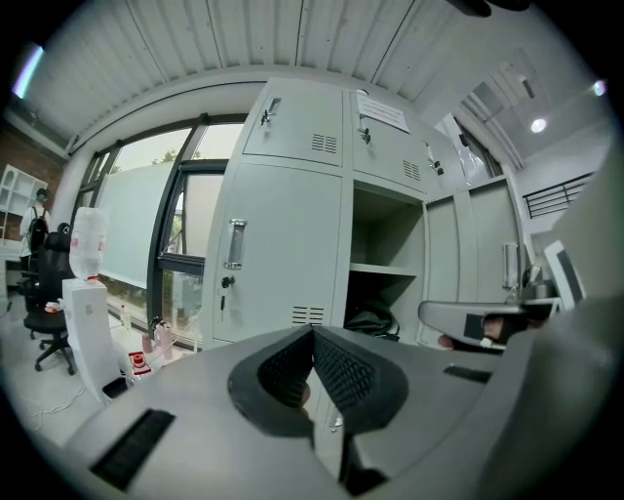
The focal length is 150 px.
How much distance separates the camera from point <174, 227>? Roughly 102 centimeters.
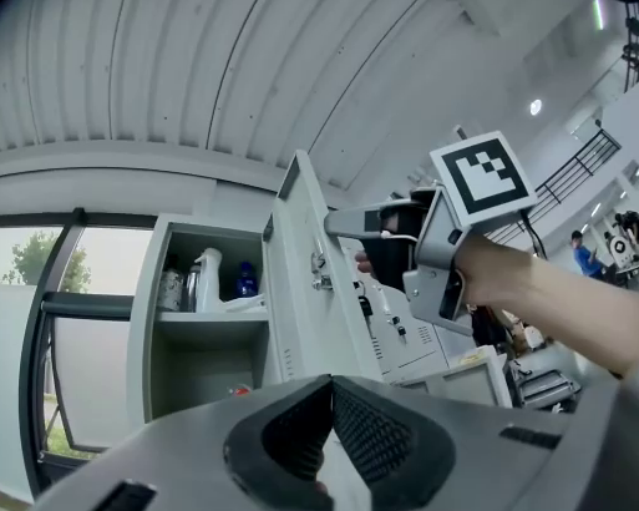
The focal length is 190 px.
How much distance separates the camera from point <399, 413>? Roughly 5 centimeters.
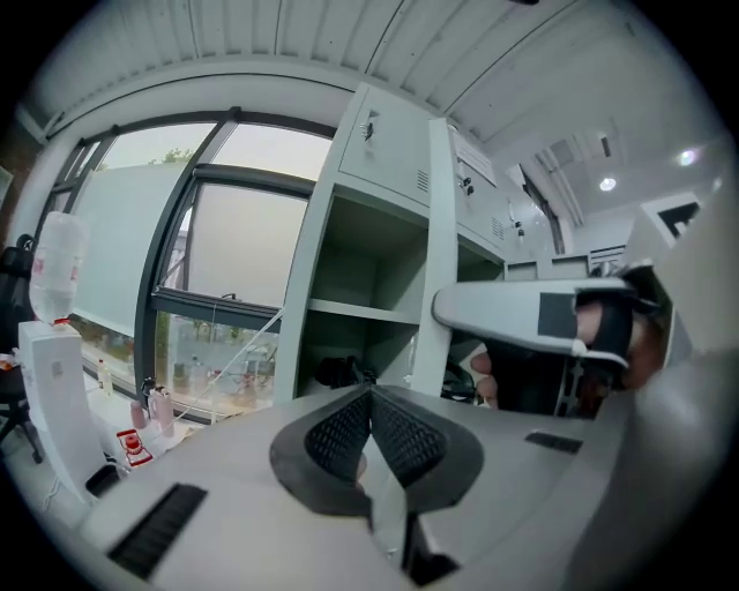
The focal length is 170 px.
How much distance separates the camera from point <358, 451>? Roughly 9 centimeters.
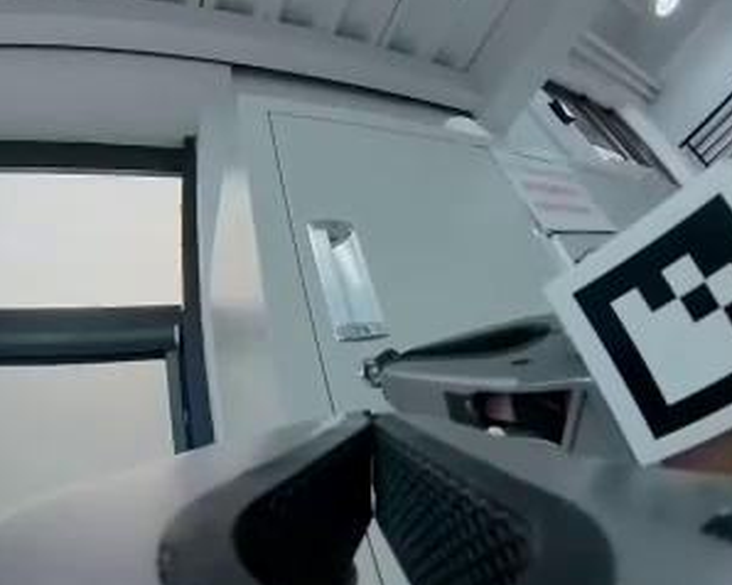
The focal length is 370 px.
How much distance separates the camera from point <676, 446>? Roughly 9 centimeters.
